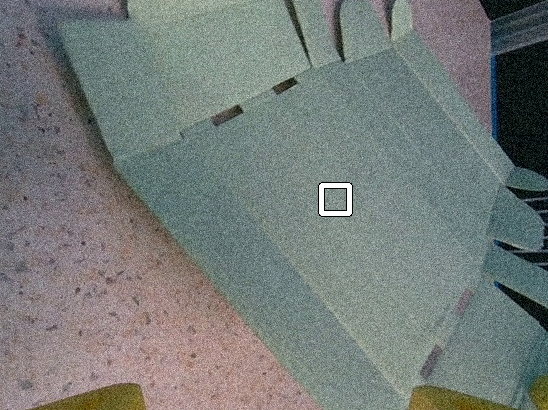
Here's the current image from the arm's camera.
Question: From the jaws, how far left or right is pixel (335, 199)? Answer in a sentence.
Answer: The lateral move that lines the hand up with pixel (335, 199) is 1.1 inches to the right.

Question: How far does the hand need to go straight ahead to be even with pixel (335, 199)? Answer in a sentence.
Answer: The forward offset of pixel (335, 199) from the gripper's fingertips along the approach axis is 5.2 inches.

